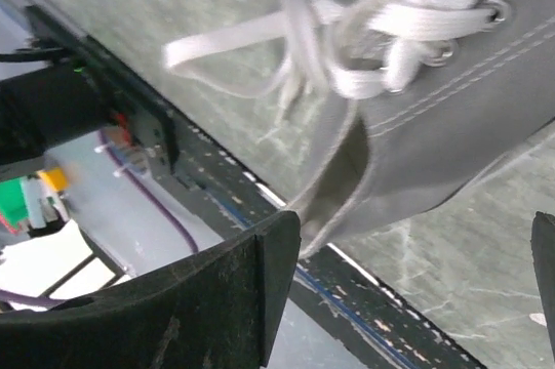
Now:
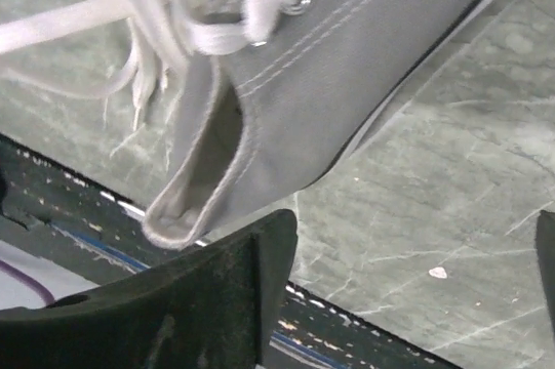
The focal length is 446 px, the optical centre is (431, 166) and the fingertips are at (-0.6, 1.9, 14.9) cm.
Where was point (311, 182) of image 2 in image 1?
[426, 210]
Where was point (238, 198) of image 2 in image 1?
[355, 218]
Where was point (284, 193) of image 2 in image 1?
[400, 217]
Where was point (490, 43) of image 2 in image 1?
out of view
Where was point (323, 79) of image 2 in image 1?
[454, 126]
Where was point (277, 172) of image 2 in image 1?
[396, 202]
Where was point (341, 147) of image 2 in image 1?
[460, 185]
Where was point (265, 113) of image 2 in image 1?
[391, 153]
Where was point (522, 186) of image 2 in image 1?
out of view
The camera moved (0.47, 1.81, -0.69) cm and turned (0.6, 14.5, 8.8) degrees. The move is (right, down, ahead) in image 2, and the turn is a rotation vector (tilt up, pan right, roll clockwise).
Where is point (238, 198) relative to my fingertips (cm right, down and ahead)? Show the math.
Match in image 1: (355, 218)
Lens distortion: small
Corrected for the turn = (355, 218) rotated by (-0.6, -14.5, -8.8) degrees = (241, 248)
Shift in y = 248 - 198 = 50 px
Pixels from centre = 248 - 166 = 82 px
Depth = (focal length * move down - pixels from centre * move ahead) / shift = (446 * 1.81 - 82 * (-0.69)) / 50 = (807.26 - (-56.58)) / 50 = 863.84 / 50 = 17.3 cm
Right of the camera = (x - centre x) * depth / focal length = (238 - 431) * 17.3 / 446 = -7.5 cm
Down from the camera = (y - centre y) * depth / focal length = (198 - 166) * 17.3 / 446 = 1.2 cm
Offset = (right, down, depth) - fingertips = (-7.5, 1.2, 17.3) - (-0.6, 1.9, 14.9) = (-6.9, -0.7, 2.4) cm
Would the fingertips close on that exact spot? no
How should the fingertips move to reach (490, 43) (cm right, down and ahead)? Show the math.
Match in image 1: out of view, so can't triangulate
Estimated depth ≈ 16.7 cm
Right of the camera = (x - centre x) * depth / focal length = (490 - 431) * 16.7 / 446 = 2.2 cm
Down from the camera = (y - centre y) * depth / focal length = (43 - 166) * 16.7 / 446 = -4.6 cm
Offset = (right, down, depth) - fingertips = (2.2, -4.6, 16.7) - (-0.6, 1.9, 14.9) = (2.8, -6.5, 1.8) cm
Would the fingertips close on that exact spot? no
